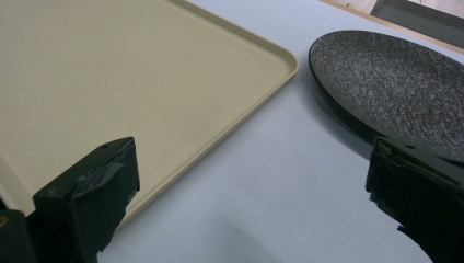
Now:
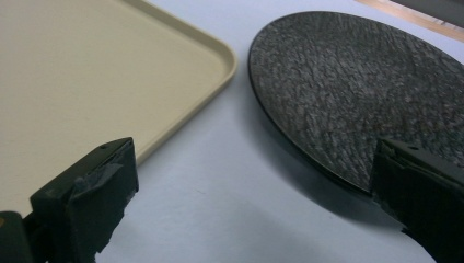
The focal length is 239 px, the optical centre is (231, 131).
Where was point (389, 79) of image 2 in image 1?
[415, 82]
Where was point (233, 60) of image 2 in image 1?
[295, 62]
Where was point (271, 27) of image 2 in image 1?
[322, 40]
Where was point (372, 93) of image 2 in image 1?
[403, 91]
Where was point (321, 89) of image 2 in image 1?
[362, 85]
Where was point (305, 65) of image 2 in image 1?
[348, 68]
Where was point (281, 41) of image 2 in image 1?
[329, 50]
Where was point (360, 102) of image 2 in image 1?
[394, 96]
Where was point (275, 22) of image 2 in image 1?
[324, 36]
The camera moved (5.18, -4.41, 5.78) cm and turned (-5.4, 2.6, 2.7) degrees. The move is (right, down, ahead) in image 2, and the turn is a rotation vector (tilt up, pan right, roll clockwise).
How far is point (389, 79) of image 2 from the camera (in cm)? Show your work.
In image 1: (415, 82)
Lens distortion: small
Corrected for the turn = (415, 82) rotated by (5.4, -2.6, -2.7) degrees = (400, 52)
Parallax in y = 52 − 79 = -27 px
Pixels from centre = 52 − 131 = -79 px
Depth = (focal length × move down − pixels from centre × move ahead) ÷ parallax = (239 × (-4.41) − (-79) × 5.78) ÷ (-27) = (-1053.99 − (-456.62)) ÷ (-27) = -597.37 ÷ (-27) = 22.1 cm
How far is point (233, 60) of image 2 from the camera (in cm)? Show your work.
In image 1: (295, 62)
Lens distortion: small
Corrected for the turn = (295, 62) rotated by (5.4, -2.6, -2.7) degrees = (281, 35)
Parallax in x = 281 − 233 = 48 px
Pixels from centre = 281 − 231 = 50 px
Depth = (focal length × move right − pixels from centre × move ahead) ÷ parallax = (239 × 5.18 − 50 × 5.78) ÷ 48 = (1238.02 − 289) ÷ 48 = 949.02 ÷ 48 = 19.8 cm
